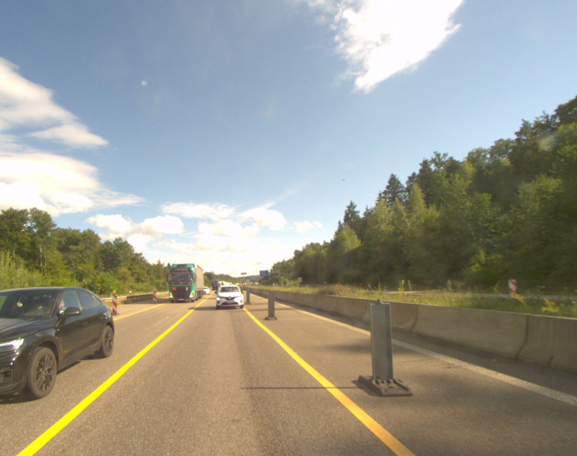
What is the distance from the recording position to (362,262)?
238ft

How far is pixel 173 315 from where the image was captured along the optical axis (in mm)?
17968

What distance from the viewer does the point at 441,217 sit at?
47.7 m

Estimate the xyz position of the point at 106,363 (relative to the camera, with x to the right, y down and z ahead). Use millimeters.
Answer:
(-3961, 2895, 6445)

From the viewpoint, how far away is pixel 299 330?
11.7 meters

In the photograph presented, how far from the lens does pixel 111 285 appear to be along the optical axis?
46.9 metres

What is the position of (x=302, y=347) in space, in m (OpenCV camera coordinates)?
(0.32, 3.05, 8.56)

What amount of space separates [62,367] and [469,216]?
4851 cm

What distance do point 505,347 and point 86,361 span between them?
317 inches

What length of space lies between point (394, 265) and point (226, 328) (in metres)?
49.4

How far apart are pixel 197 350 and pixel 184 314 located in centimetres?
1161

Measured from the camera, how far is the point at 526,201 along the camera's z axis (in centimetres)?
3913

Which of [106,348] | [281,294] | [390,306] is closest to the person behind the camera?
[106,348]

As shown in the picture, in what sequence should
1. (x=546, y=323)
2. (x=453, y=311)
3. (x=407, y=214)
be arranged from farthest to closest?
(x=407, y=214) → (x=453, y=311) → (x=546, y=323)

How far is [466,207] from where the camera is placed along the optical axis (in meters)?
48.0

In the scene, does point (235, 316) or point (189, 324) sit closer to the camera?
point (189, 324)

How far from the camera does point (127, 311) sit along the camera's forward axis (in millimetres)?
21108

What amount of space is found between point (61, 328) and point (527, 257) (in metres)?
39.6

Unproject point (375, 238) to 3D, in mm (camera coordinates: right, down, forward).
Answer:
(14580, 2358, 65936)

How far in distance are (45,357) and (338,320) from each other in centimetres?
1168

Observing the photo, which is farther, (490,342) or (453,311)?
(453,311)

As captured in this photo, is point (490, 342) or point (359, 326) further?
point (359, 326)

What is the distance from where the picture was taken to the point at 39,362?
13.0ft
